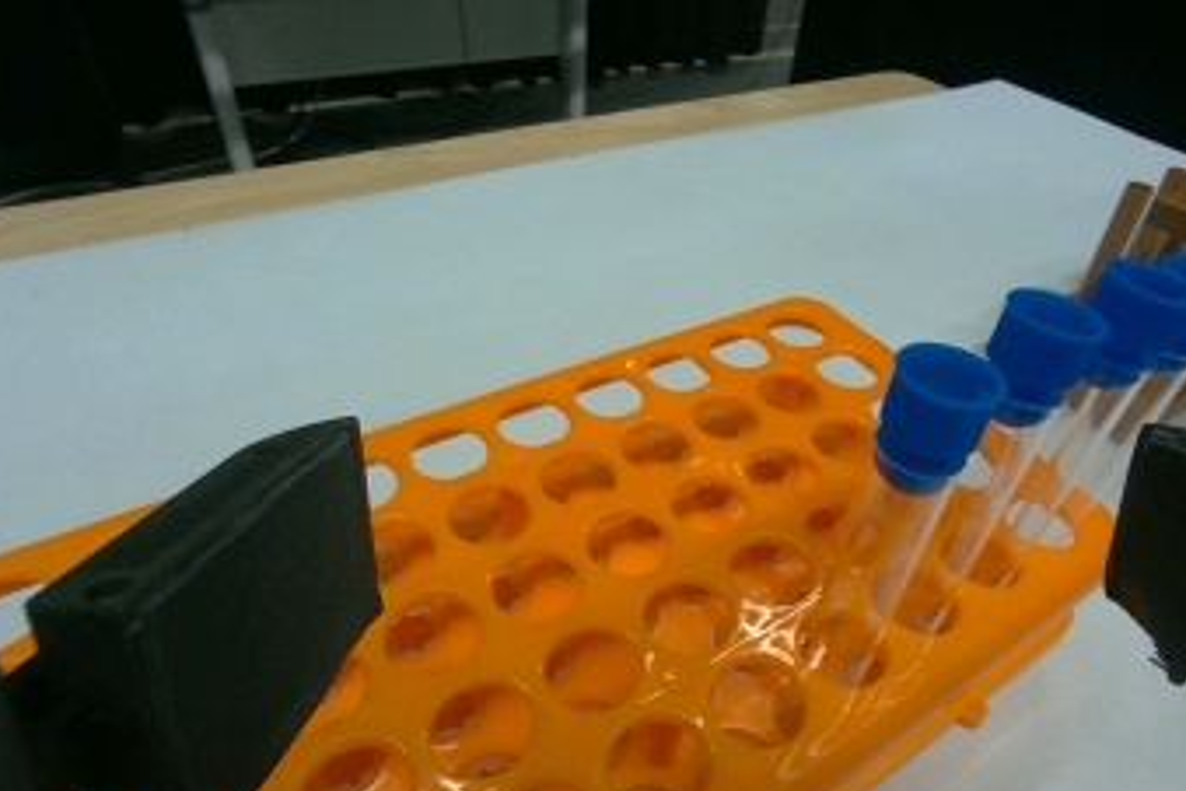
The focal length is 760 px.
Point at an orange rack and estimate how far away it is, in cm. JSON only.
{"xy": [579, 698], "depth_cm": 14.5}
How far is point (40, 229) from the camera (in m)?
0.359
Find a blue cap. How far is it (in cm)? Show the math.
Pixel: (942, 393)
Edges: (896, 483), (961, 352)
Apparent size = √((961 − 896)² + (483 − 352)²) = 146 px
Real size ≈ 2.2 cm
Depth = focal length × real size / apparent size = 760 × 2.2 / 146 = 11.5 cm
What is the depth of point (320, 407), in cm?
26.1
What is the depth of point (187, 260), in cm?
32.0
